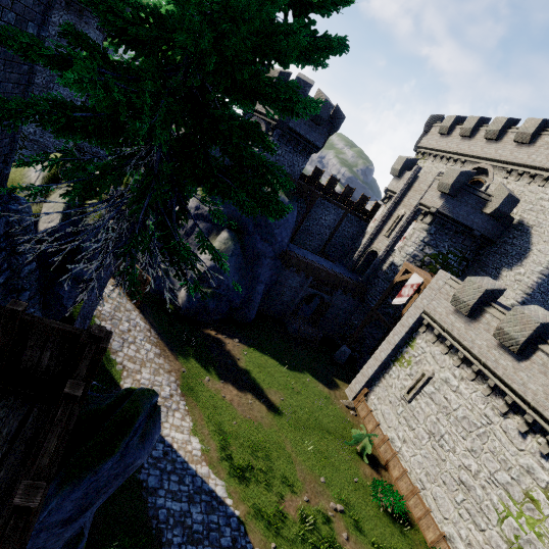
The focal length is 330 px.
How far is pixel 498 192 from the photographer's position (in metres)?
24.1

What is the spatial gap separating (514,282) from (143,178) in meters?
26.1

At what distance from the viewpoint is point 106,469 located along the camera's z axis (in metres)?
5.93

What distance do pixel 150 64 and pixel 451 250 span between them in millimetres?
26114

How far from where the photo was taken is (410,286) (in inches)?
938

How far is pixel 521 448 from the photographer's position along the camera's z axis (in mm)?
15069

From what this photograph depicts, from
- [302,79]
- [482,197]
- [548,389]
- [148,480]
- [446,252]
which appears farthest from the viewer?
[446,252]

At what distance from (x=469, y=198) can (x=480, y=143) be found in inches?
343

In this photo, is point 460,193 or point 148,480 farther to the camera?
point 460,193

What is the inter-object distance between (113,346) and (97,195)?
1148cm

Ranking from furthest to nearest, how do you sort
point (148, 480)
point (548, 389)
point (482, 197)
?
point (482, 197) > point (548, 389) > point (148, 480)

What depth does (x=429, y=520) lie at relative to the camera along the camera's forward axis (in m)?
17.0

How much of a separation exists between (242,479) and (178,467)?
2897mm

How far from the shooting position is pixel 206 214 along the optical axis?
2305 centimetres

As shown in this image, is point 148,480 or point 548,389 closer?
point 148,480

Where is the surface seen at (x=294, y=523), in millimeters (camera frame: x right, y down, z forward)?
(749, 10137, 13796)

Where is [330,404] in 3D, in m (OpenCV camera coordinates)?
(3.55, 8.47, 22.01)

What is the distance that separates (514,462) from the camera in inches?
595

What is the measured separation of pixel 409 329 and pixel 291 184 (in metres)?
18.8

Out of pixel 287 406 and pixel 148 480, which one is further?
pixel 287 406

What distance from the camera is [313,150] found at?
91.9ft

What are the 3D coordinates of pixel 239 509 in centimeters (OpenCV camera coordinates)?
(-142, 912, 1301)

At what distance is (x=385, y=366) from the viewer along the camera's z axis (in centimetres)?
2278
